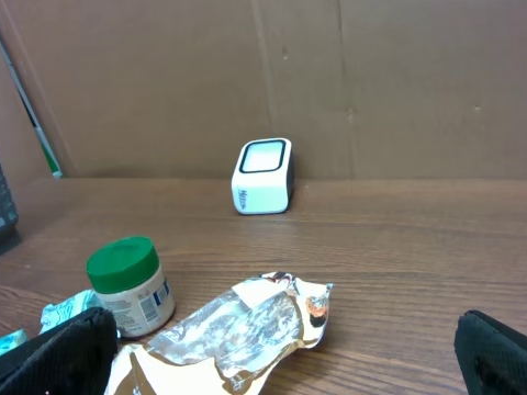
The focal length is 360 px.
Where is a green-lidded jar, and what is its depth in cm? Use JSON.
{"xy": [123, 268], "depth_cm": 32.9}
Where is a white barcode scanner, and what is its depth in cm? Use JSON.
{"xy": [262, 176], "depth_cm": 55.1}
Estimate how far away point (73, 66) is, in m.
0.80
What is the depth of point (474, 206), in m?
0.49
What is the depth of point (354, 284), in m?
0.39
